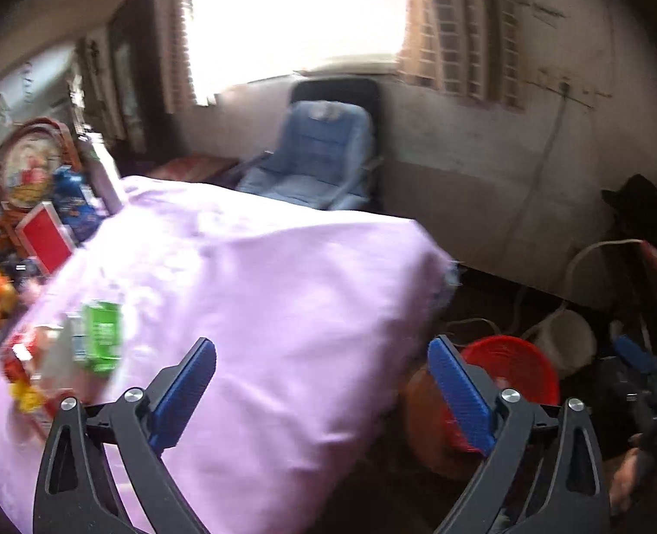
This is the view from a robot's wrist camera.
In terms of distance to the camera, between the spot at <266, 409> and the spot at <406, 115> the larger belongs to the spot at <406, 115>.
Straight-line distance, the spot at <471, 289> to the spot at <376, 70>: 105.6cm.
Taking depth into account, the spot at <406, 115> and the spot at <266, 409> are 99.7cm apart.
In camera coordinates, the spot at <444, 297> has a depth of 28.1cm.
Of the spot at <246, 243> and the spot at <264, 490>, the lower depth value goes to the spot at <264, 490>.
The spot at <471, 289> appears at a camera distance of 118.1cm.
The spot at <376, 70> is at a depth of 75.4cm.
